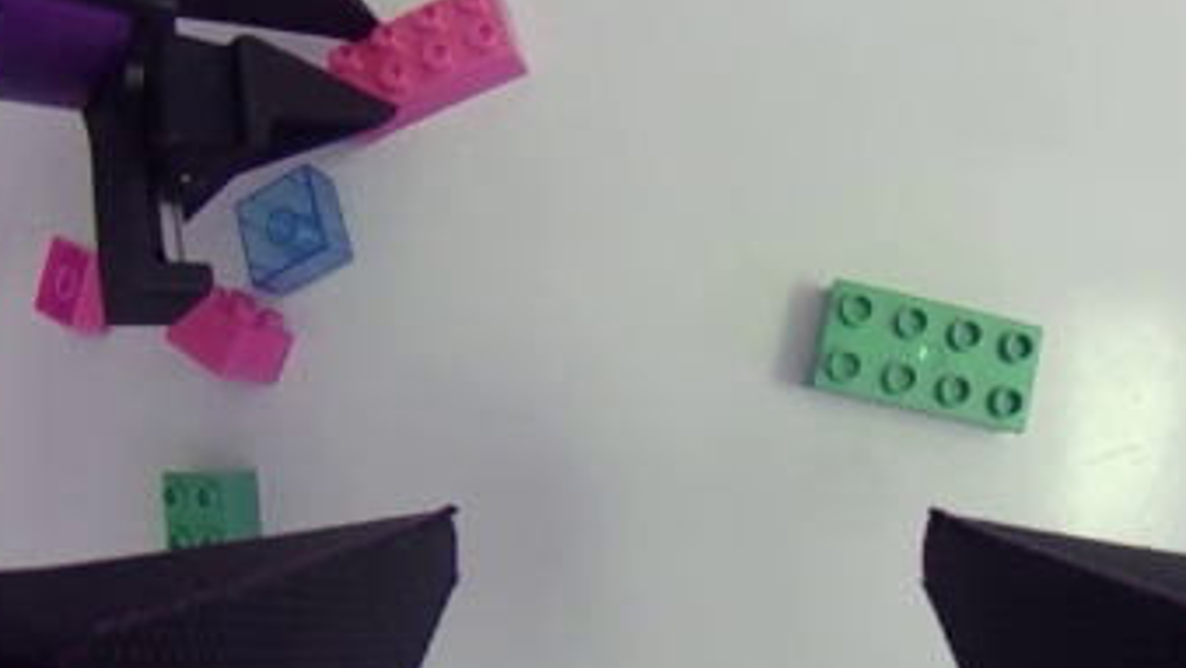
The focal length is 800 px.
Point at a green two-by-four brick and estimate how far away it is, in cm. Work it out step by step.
Location: (932, 351)
Opposite edges: (914, 409), (940, 300)
Span in pixels = √((940 − 914)² + (409 − 300)²) = 112 px
True span ≈ 3.1 cm
Depth = focal length × true span ÷ span in pixels = 800 × 3.1 ÷ 112 = 22.1 cm
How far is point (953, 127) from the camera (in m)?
0.24
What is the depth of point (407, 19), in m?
0.24
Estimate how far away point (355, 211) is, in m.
0.25
